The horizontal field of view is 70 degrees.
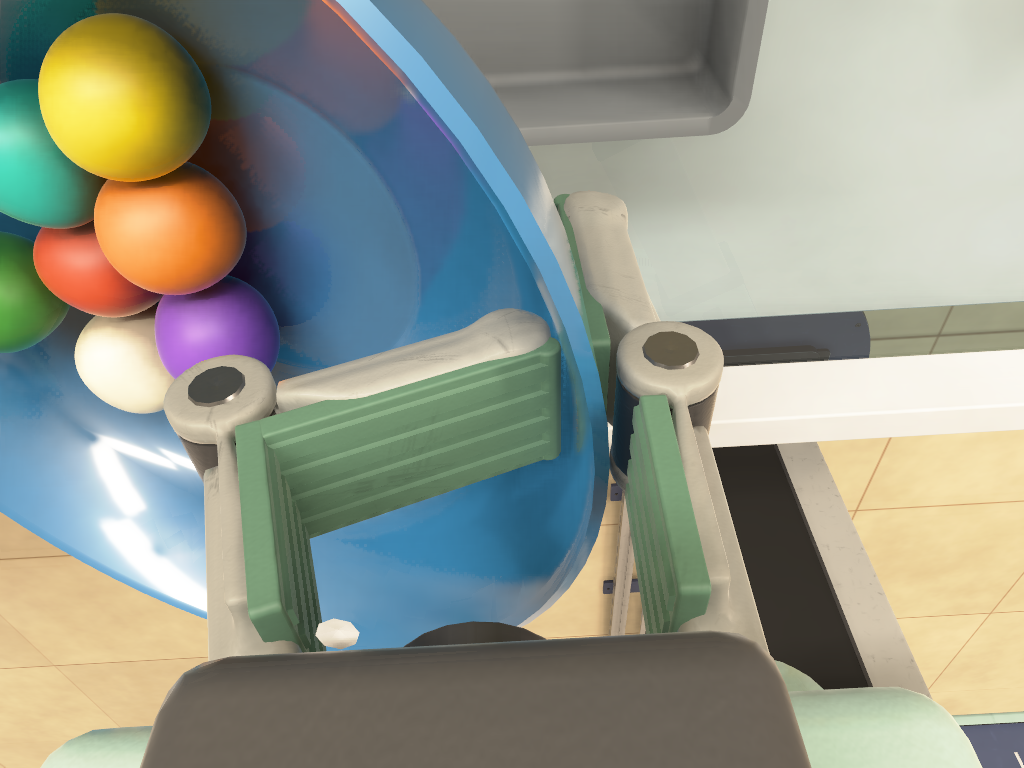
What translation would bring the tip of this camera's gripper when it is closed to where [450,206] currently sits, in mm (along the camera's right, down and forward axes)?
(-8, -17, 0)

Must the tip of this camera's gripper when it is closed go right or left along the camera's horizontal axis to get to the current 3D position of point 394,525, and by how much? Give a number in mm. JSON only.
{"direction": "left", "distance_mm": 27}

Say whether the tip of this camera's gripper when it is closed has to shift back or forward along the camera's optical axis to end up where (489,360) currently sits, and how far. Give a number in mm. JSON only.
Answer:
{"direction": "back", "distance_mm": 31}

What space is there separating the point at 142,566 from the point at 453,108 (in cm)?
16.8

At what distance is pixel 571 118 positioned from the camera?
12.00 inches

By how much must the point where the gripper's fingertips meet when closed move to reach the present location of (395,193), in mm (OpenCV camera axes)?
(-20, -21, 8)

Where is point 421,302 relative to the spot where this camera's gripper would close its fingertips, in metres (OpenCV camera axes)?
(-0.017, -0.002, 0.026)

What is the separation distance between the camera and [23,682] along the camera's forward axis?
2.408 metres

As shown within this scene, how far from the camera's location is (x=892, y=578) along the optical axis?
2147mm

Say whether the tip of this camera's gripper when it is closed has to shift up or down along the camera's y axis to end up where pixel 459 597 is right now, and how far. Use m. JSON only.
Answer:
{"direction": "down", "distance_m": 0.064}

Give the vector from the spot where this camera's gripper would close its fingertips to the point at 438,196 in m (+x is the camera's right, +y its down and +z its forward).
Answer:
(-0.011, -0.019, 0.000)

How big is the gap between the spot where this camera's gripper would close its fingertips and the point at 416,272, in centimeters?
2.9

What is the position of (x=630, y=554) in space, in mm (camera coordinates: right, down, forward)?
(315, 453, 1936)

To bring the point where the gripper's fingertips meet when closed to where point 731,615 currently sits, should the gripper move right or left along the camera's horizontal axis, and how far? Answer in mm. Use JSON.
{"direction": "right", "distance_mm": 27}

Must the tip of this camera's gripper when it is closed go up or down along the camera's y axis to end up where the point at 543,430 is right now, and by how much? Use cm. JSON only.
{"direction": "down", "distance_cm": 2.4}

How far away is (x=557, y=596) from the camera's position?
0.438 ft

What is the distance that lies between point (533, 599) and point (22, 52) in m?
0.145

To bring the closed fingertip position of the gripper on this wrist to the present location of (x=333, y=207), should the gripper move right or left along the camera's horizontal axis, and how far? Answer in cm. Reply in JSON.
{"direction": "left", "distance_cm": 3.4}

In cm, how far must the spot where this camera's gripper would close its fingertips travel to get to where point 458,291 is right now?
1.7

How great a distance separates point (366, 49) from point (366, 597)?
126 millimetres
